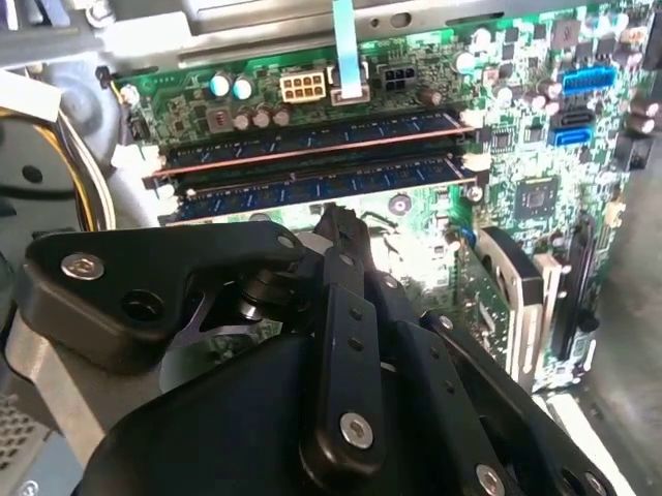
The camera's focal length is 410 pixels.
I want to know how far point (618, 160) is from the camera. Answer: 20.3 centimetres.
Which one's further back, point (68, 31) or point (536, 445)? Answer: Point (68, 31).
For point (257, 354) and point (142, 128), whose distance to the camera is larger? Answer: Point (142, 128).
